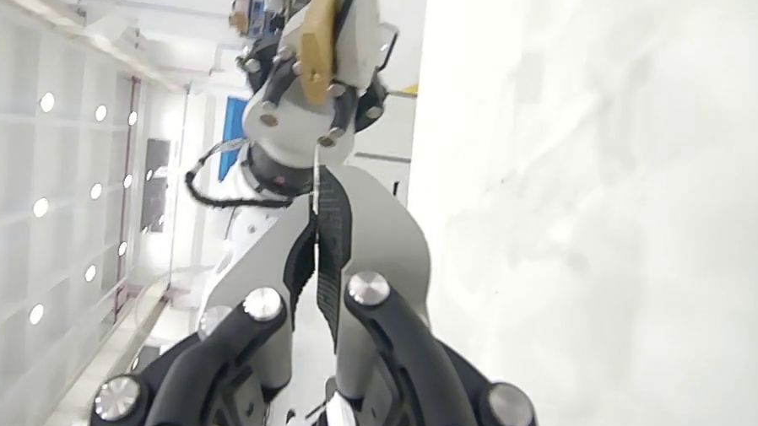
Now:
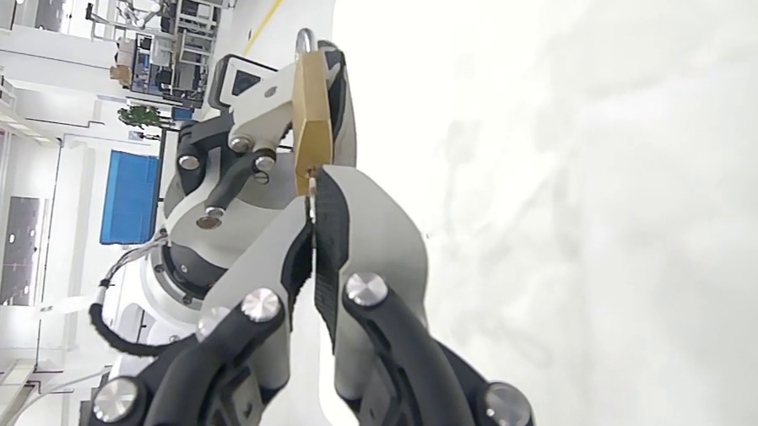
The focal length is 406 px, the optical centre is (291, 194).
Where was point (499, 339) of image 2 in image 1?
[561, 282]
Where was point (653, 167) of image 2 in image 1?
[730, 108]
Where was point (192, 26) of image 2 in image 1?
out of view
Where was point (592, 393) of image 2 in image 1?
[638, 338]
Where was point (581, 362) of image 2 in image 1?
[632, 307]
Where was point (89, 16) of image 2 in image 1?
out of view
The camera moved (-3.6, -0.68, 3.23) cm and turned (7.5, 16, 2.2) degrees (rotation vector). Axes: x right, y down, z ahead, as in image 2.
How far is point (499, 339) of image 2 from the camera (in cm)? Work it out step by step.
In image 1: (561, 282)
Lens distortion: small
With the camera's turn undone = (561, 282) rotated by (-7.5, -16, -2.2) degrees = (429, 317)
Disparity in x = 429 - 499 = -70 px
Pixels from centre = 429 - 291 = 138 px
Depth = (focal length * move right - pixels from centre * move ahead) / disparity = (406 * (-3.6) - 138 * 3.23) / (-70) = (-1461.6 - 445.74) / (-70) = -1907.34 / (-70) = 27.2 cm
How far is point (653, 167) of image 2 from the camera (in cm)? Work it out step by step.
In image 1: (730, 108)
Lens distortion: too large to triangulate
Estimated depth: about 19.8 cm
